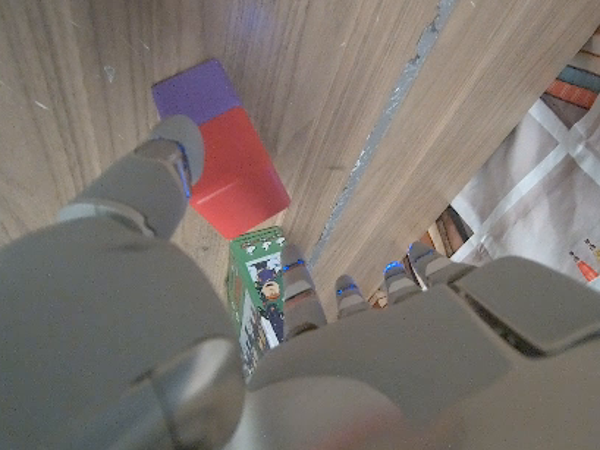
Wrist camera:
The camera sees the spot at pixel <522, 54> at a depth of 12 in.
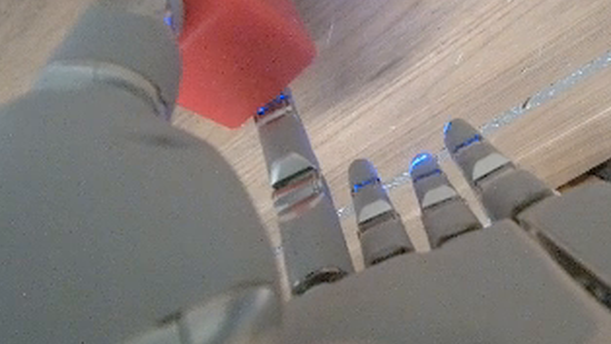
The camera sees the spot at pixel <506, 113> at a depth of 12 in.
